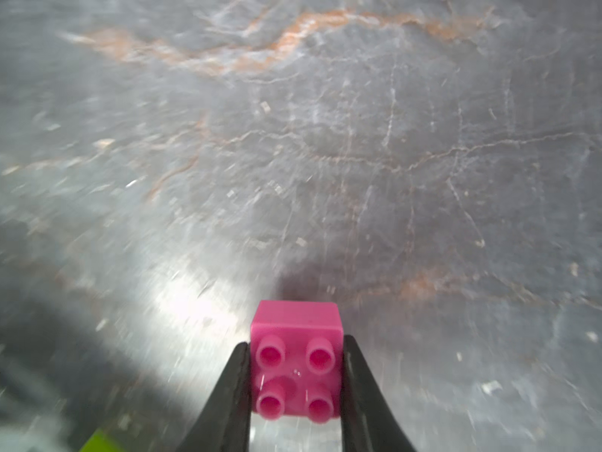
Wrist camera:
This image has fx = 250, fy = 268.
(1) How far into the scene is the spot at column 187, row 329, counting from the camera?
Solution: The spot at column 187, row 329 sits about 11.7 cm away.
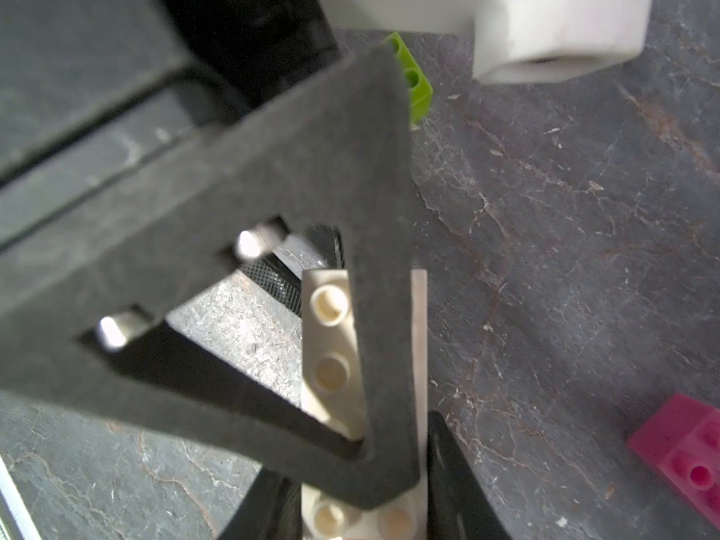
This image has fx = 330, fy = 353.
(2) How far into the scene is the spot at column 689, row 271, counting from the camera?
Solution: The spot at column 689, row 271 sits about 15.0 cm away.
